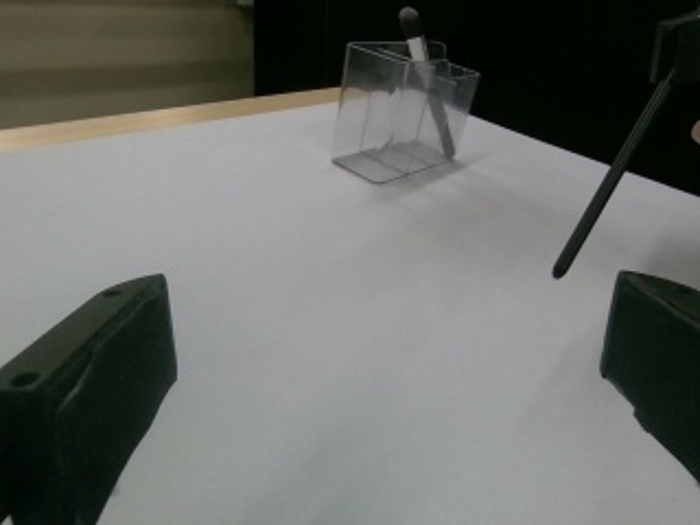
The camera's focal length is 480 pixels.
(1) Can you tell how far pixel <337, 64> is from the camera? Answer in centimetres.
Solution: 129.6
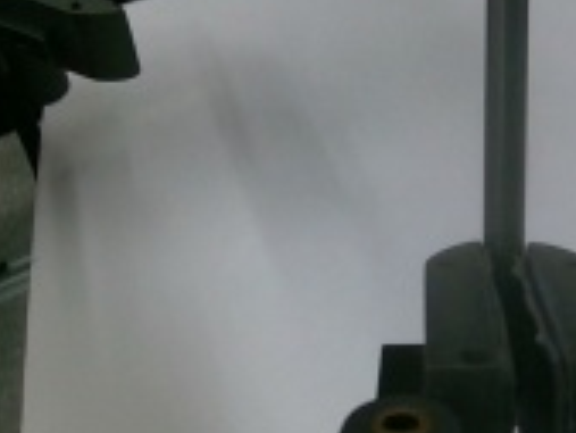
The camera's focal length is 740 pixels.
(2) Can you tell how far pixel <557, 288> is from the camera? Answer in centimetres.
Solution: 8.2
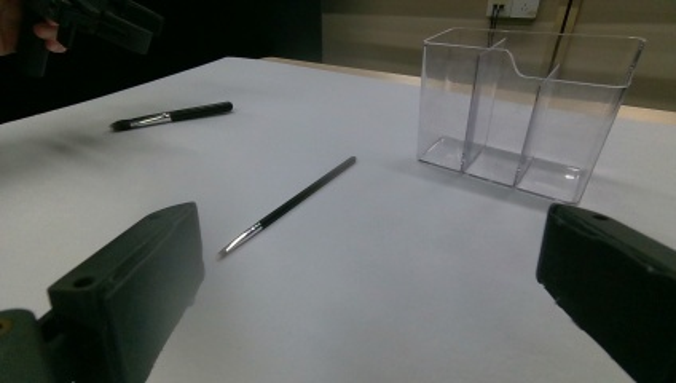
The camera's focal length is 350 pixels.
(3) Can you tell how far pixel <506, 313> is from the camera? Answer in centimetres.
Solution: 17.8
